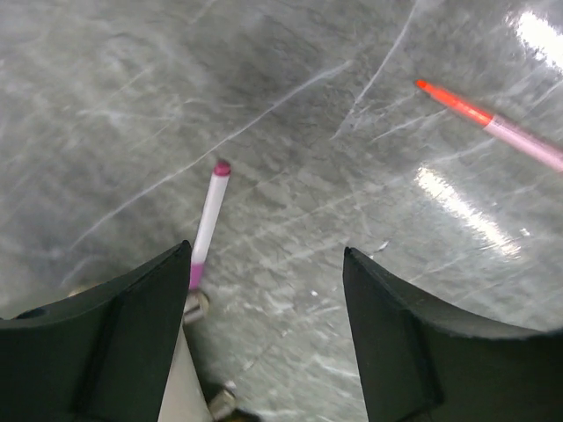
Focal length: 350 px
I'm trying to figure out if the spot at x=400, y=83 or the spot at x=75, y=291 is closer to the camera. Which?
spot at x=400, y=83
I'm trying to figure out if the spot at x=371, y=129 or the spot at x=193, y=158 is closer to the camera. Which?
spot at x=371, y=129
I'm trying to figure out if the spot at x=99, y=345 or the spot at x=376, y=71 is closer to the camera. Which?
spot at x=99, y=345
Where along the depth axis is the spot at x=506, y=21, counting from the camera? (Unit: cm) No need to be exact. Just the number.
18
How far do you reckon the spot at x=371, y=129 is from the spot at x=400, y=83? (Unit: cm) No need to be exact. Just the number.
3
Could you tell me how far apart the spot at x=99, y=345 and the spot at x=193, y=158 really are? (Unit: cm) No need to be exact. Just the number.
21
